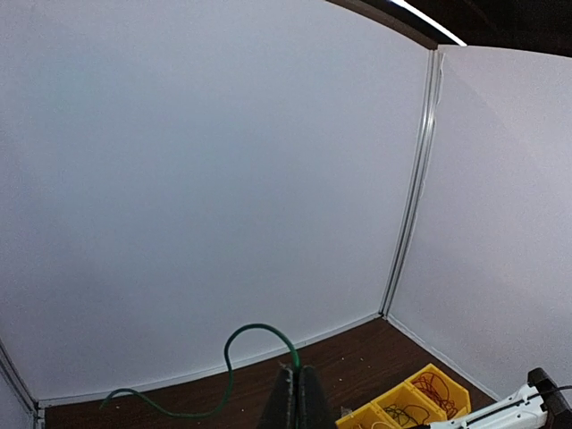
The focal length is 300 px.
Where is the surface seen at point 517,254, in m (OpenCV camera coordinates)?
(0.610, 0.085, 0.659)

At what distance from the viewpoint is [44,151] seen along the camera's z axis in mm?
391

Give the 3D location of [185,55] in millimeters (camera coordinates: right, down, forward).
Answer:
(-197, -306, 471)

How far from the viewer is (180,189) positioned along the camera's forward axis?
0.558 m

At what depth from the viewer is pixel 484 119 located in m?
0.701

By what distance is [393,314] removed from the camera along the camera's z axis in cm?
106.1

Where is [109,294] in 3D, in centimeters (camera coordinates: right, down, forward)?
(-38.2, 14.9, 53.6)

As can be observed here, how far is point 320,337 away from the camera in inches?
36.04

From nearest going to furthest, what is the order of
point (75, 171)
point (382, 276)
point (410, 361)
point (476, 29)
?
point (75, 171) < point (410, 361) < point (382, 276) < point (476, 29)

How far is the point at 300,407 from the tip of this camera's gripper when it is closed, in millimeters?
21

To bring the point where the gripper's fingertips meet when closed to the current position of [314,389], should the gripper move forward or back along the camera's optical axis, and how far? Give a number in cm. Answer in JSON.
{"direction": "back", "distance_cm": 1.7}

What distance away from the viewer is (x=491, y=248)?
73.0cm

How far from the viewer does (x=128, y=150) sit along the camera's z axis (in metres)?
0.478

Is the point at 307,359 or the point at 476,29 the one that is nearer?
the point at 307,359

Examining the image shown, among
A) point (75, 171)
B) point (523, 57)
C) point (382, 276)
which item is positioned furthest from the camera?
point (382, 276)

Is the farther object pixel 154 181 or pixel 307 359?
pixel 307 359

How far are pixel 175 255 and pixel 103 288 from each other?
173 millimetres

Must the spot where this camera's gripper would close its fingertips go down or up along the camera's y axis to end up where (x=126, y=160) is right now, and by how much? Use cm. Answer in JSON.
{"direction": "up", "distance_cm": 16.7}

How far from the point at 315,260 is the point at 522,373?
717mm

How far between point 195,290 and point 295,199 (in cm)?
31.3

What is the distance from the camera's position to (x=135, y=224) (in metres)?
0.529

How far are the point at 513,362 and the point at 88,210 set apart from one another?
1129 mm

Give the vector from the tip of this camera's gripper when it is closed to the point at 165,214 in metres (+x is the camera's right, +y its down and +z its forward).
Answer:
(-0.252, -0.069, 0.464)

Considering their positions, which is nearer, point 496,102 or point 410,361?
point 496,102

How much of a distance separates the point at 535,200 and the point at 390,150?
0.440 m

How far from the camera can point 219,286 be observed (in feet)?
2.215

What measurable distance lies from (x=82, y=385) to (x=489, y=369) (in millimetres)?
1145
